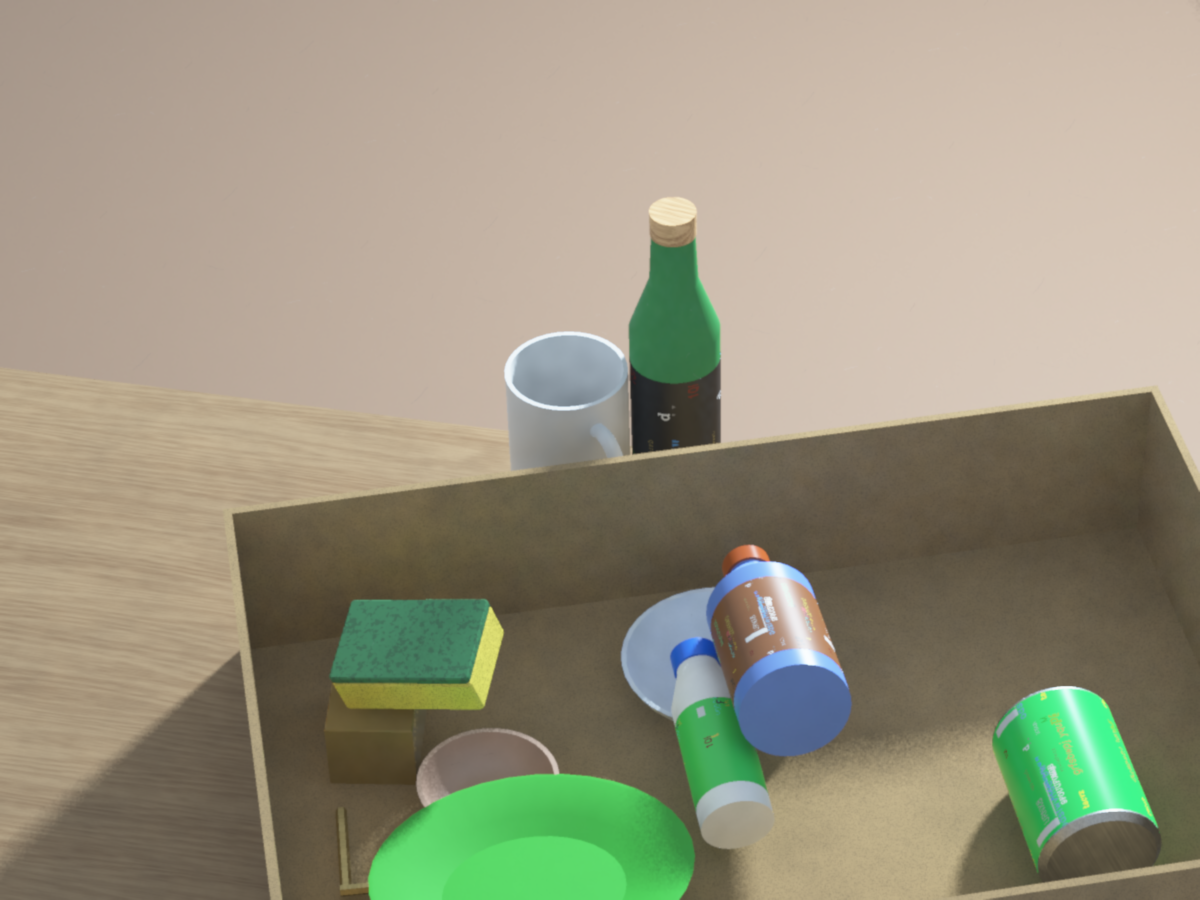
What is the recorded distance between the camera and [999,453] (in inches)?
80.99

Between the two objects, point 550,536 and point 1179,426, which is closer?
point 550,536

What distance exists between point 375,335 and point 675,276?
1.630 meters

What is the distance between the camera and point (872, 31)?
13.389 feet

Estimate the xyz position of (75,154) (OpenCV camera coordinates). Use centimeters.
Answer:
(-64.3, -36.2, 392.2)

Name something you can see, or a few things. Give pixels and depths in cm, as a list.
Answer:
- sponge (416, 654): 191.4 cm
- bottle (674, 341): 205.4 cm

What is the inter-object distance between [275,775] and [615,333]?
1.702 meters

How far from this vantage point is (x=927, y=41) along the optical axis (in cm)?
406.0

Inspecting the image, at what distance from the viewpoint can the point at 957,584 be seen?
208.4 cm

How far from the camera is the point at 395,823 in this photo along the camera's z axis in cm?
193.7

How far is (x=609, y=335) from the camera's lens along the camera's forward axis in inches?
142.66

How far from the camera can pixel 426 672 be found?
190.3 cm

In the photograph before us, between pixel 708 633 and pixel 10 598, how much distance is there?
1.513 ft

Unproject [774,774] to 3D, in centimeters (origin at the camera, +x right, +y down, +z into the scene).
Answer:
(10.7, 19.9, 196.0)

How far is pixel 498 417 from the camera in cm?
351.9

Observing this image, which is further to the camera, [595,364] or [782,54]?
[782,54]

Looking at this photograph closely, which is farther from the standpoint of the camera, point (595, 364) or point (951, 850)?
point (595, 364)

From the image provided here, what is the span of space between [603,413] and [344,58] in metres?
2.077
